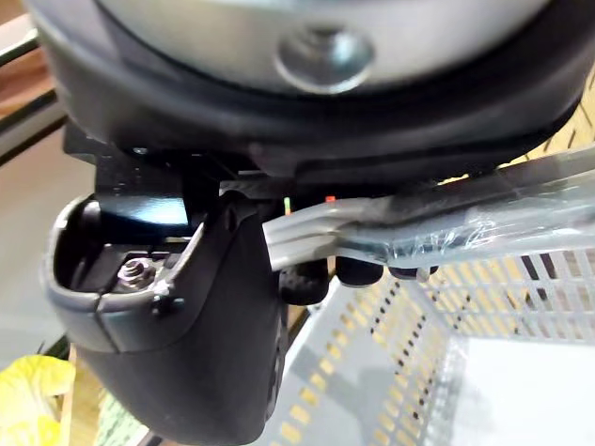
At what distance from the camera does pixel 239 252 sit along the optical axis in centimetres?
7.4

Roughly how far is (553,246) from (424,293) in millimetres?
262

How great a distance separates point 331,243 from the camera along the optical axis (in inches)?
3.63

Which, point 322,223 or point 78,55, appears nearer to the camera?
point 78,55

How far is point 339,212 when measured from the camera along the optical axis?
0.296ft

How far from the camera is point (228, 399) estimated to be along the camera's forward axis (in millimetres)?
74

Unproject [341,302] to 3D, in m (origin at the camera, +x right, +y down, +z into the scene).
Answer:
(0.042, 0.076, 0.266)

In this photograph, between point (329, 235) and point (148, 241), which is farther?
point (329, 235)

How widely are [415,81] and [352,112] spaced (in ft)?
0.037

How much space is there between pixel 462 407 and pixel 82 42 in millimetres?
384

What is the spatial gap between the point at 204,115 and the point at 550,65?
0.058 m

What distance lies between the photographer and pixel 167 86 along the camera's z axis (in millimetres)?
47

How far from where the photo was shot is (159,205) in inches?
2.49

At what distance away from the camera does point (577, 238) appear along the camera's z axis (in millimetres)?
78

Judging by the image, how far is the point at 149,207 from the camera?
0.208 feet

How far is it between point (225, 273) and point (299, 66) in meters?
0.046

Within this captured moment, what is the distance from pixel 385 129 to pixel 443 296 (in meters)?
0.317

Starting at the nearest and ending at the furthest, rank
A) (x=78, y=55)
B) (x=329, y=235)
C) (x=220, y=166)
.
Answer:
(x=78, y=55), (x=220, y=166), (x=329, y=235)

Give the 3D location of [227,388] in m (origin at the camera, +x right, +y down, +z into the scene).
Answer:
(-0.018, 0.042, 0.073)

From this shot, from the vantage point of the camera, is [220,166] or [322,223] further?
[322,223]

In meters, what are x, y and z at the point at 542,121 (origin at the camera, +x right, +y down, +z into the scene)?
(0.048, -0.020, 0.055)

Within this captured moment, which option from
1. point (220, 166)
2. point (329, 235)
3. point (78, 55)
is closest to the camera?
point (78, 55)

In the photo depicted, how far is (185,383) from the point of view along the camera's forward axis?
63 millimetres
